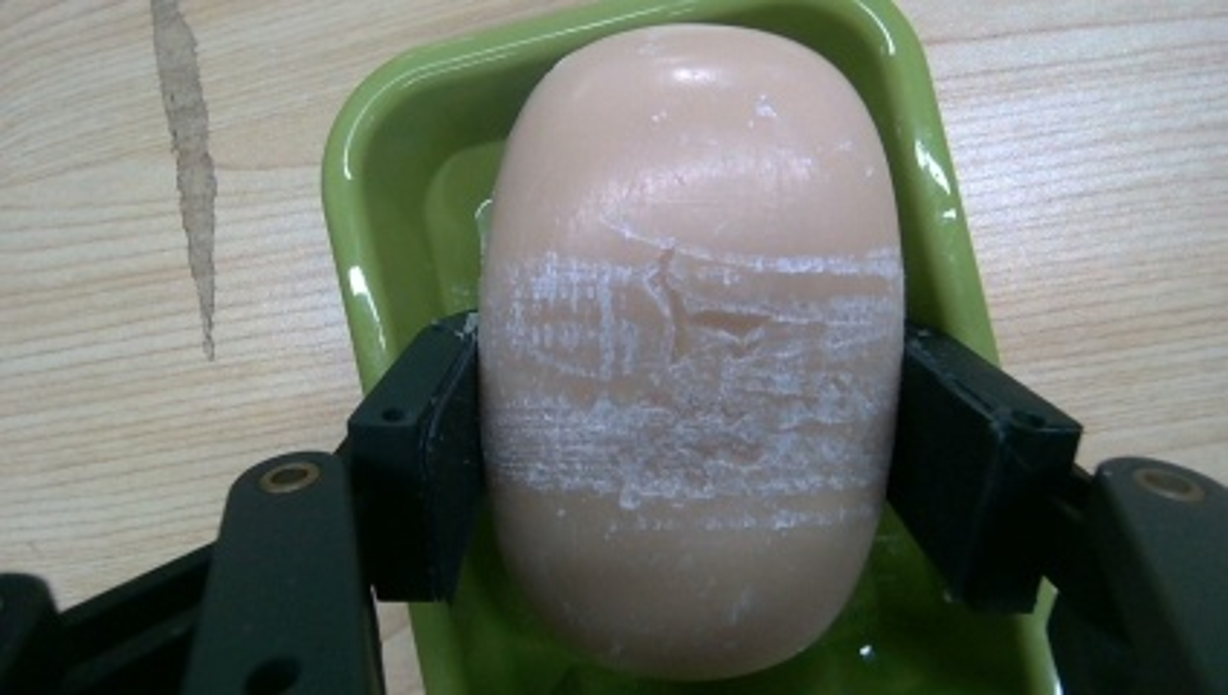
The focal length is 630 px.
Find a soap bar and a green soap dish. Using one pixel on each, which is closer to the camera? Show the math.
Soap bar: at (693, 340), depth ≈ 6.9 cm
Green soap dish: at (427, 114), depth ≈ 10.4 cm
Comparison: 6.9 < 10.4
Closer: soap bar
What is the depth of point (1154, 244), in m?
0.124
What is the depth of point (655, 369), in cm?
7.0
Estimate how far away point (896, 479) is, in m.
0.083
